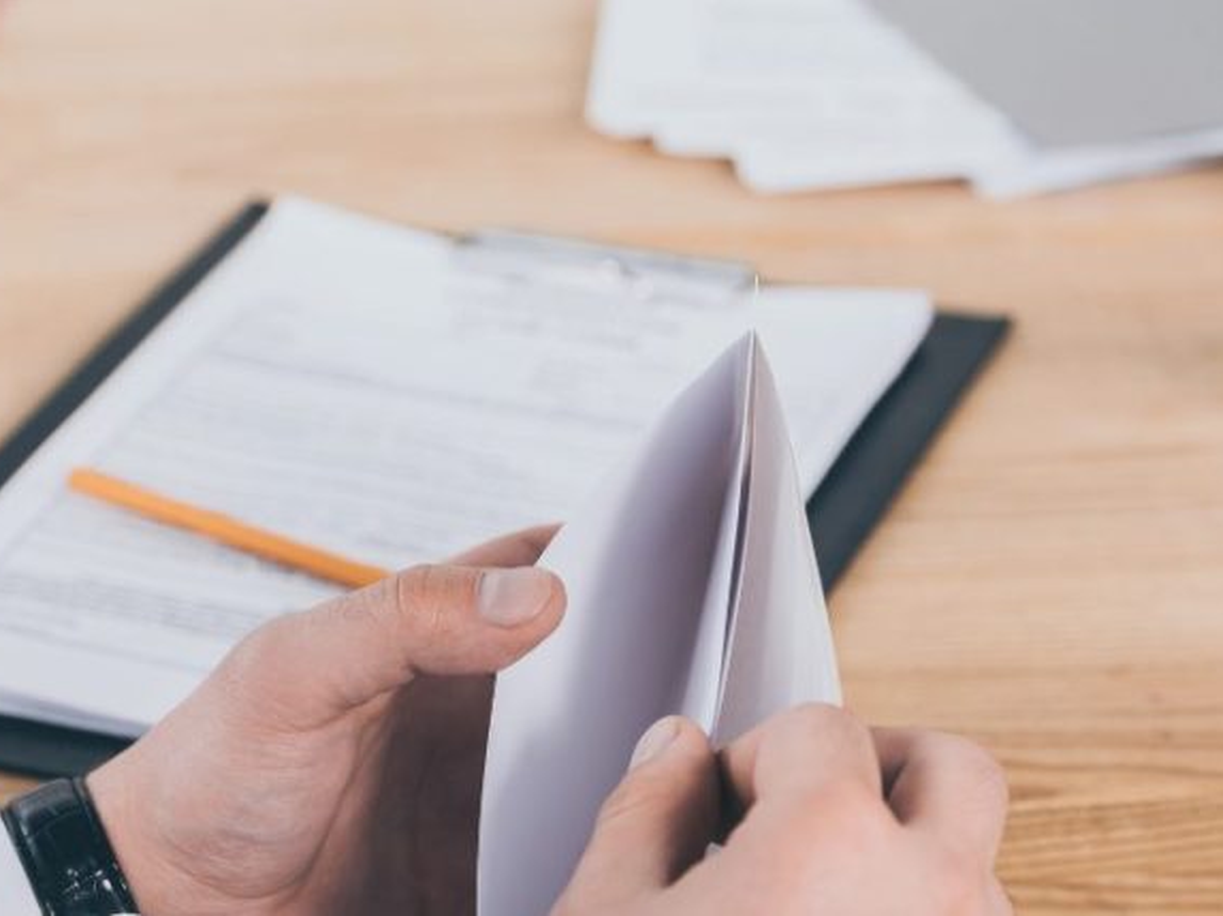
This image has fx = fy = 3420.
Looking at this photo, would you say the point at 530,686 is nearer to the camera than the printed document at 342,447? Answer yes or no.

yes

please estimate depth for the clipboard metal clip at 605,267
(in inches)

Somewhere near 39.2in.

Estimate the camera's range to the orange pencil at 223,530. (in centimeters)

Depth: 88.2cm.

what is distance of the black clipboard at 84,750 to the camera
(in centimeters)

It's roughly 83.0cm from the lens.

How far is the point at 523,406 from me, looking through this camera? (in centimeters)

The point at 523,406 sits about 93.1cm away.

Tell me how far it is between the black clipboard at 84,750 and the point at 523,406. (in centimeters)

Roughly 16.9cm.

